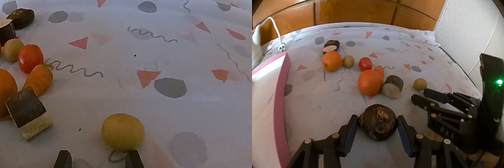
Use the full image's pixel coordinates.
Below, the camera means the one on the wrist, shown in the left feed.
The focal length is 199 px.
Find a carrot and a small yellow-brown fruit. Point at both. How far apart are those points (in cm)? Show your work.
Carrot: pixel (38, 78), depth: about 16.4 cm
Small yellow-brown fruit: pixel (123, 131), depth: about 12.2 cm
Offset across the image: about 7.6 cm
Depth offset = 16.4 - 12.2 = 4.2 cm
Distance = sqrt(offset across the image^2 + depth offset^2) = sqrt(7.6^2 + 4.2^2) = 8.7 cm
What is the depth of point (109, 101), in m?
0.164
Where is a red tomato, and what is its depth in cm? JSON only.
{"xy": [30, 58], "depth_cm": 18.1}
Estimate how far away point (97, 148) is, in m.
0.135
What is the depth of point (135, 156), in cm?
10.8
